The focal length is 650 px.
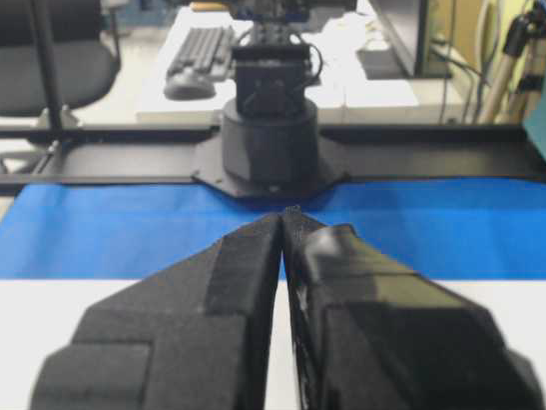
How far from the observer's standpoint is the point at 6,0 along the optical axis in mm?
1920

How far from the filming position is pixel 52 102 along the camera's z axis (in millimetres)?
861

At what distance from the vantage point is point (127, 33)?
3.98 metres

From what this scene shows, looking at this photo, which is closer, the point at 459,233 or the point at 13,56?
the point at 459,233

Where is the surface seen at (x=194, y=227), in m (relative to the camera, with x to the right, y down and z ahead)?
(-0.081, 0.023, 0.663)

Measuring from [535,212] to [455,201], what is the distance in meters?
0.08

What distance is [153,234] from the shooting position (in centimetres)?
65.2

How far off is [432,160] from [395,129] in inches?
3.07

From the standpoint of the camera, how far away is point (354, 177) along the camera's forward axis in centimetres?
74.8

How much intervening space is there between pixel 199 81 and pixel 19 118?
23.17 inches

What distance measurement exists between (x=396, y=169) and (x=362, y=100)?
1.962 feet

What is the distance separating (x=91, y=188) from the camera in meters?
0.74

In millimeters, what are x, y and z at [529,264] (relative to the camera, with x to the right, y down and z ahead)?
(237, 55, 600)

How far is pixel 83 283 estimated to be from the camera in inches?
22.68

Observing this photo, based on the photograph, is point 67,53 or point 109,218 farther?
point 67,53

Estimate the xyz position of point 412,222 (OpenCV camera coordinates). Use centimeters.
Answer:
(14.3, 1.8, 66.7)

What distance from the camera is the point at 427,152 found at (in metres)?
0.82

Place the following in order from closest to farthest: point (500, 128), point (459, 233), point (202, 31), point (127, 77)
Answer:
point (459, 233)
point (500, 128)
point (202, 31)
point (127, 77)

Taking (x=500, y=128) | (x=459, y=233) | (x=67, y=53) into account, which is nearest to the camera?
(x=459, y=233)

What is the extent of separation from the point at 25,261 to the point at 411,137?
1.649 ft

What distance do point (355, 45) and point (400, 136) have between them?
0.89 m

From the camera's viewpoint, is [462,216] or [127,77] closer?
[462,216]

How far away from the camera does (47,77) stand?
33.35 inches
